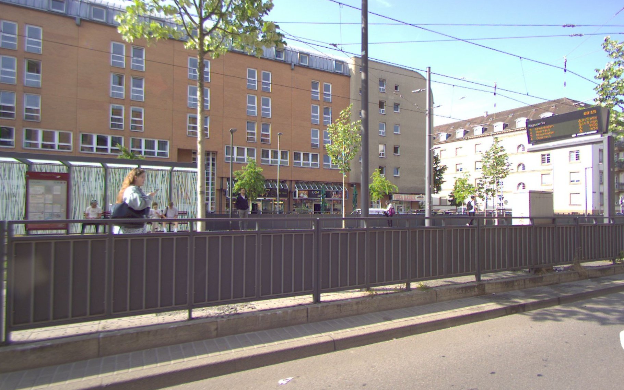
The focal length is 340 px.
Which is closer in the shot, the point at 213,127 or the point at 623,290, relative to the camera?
the point at 623,290

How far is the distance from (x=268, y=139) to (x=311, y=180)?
7.10m

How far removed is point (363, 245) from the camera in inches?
171

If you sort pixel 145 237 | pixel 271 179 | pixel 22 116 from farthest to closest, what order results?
pixel 271 179
pixel 22 116
pixel 145 237

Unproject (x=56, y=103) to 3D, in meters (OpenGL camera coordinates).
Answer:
(-21.83, 7.52, -28.74)

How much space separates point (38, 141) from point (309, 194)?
2538 cm

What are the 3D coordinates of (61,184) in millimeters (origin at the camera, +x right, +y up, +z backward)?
(-9436, 380, -12649)

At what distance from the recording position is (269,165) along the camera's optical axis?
37.3 meters

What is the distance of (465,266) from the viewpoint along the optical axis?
5.14 meters

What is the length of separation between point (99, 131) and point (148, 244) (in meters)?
32.8

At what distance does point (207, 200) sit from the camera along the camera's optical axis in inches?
1382

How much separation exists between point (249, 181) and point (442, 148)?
54036 millimetres

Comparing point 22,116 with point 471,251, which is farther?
point 22,116

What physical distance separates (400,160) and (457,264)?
136 feet

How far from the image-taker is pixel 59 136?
109 ft

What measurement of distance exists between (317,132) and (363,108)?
36311 mm

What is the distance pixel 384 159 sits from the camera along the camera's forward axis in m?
43.8

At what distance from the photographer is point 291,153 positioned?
3850 cm

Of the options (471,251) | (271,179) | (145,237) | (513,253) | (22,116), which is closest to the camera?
(145,237)

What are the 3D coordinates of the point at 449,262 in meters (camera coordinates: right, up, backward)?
(2.05, -0.97, -5.06)

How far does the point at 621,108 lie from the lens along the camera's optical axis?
10115mm

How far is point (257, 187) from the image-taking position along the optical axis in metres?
29.1
